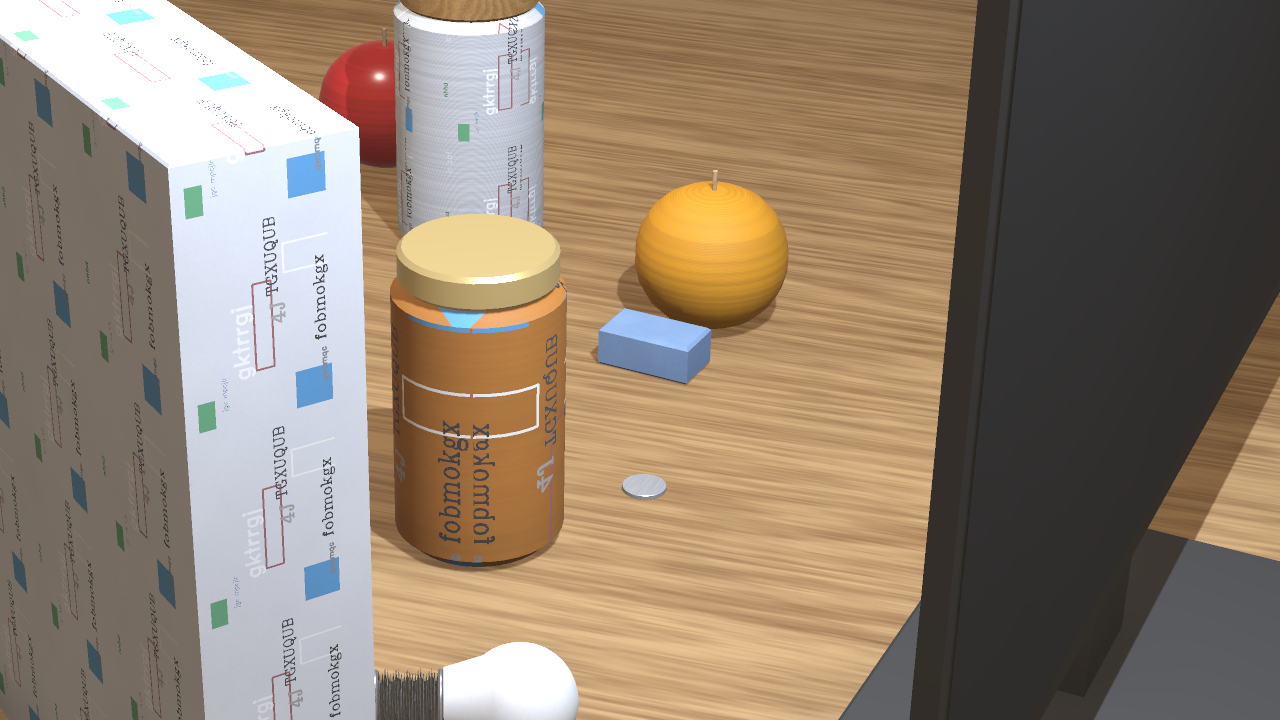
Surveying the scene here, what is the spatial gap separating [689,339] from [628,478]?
0.110m

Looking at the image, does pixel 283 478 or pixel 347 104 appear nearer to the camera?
pixel 283 478

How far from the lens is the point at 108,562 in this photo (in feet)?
2.486

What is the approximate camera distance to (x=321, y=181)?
2.185 ft

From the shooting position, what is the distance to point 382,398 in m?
1.139

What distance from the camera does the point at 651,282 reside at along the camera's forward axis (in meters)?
1.189

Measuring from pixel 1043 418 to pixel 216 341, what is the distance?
238 millimetres

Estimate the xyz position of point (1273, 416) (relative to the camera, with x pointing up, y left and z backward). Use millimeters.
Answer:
(-27, -303, -1147)

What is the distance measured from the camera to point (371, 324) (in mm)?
1209

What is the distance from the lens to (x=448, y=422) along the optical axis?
0.971 m

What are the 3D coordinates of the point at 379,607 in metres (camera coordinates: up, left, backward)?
(-0.101, 0.106, -0.978)

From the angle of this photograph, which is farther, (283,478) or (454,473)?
(454,473)

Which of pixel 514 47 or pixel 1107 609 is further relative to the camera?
pixel 514 47

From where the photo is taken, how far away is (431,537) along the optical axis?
999mm

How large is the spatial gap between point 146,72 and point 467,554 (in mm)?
349

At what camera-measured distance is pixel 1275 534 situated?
104.9cm

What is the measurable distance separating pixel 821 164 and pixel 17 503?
691mm
